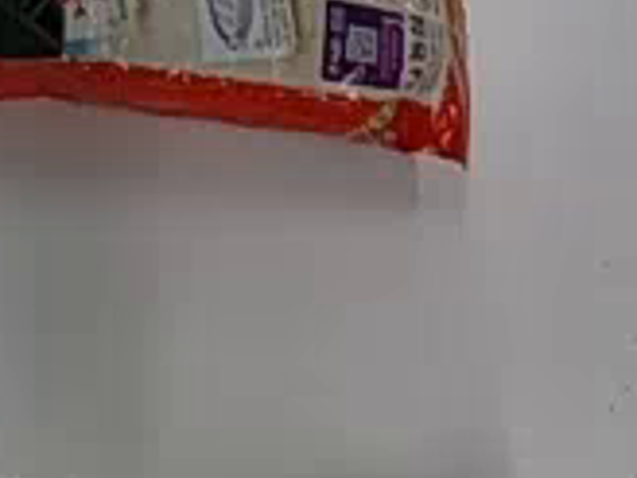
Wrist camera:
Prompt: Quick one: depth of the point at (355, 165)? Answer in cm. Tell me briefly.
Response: About 31.5 centimetres from the camera.

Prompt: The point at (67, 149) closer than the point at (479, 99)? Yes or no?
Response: yes

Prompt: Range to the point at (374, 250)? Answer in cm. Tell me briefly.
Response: Roughly 31.0 centimetres from the viewpoint.

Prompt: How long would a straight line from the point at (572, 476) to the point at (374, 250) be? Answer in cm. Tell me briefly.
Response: They're about 11.8 centimetres apart.

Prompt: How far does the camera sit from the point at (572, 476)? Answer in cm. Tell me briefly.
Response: It's 32.0 centimetres away.

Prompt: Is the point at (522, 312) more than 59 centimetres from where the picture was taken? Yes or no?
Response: no

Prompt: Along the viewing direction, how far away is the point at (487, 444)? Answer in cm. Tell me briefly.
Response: The point at (487, 444) sits about 30.9 centimetres away.

